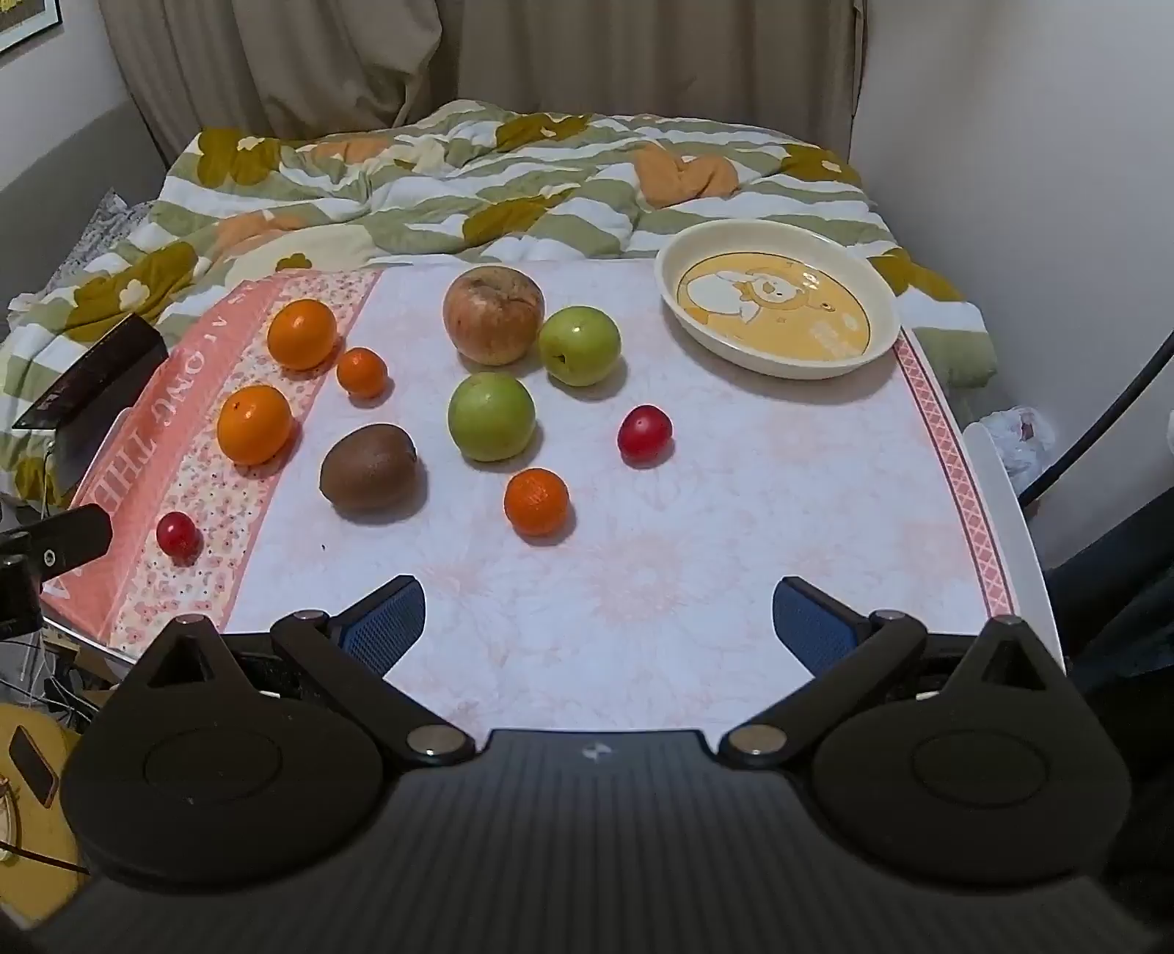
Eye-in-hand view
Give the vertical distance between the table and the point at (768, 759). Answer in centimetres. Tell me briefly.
Relative to the table, the height of the point at (768, 759) is 20.3 cm.
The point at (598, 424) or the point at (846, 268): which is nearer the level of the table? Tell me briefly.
The one that's lower is the point at (598, 424).
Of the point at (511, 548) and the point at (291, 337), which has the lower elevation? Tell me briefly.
The one that's lower is the point at (511, 548).
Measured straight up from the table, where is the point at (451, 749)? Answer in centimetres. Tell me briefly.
Relative to the table, the height of the point at (451, 749) is 20.2 cm.
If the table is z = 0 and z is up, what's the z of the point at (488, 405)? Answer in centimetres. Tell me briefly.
Measured up from the table, the point at (488, 405) is at 4.1 cm.
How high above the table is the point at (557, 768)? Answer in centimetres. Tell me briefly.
Relative to the table, the height of the point at (557, 768) is 20.4 cm.
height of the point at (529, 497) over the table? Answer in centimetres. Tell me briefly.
The point at (529, 497) is 2.5 cm above the table.
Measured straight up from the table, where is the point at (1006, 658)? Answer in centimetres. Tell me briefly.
The point at (1006, 658) is 19.3 cm above the table.
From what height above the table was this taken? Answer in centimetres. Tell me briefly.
The camera is 26.6 cm above the table.
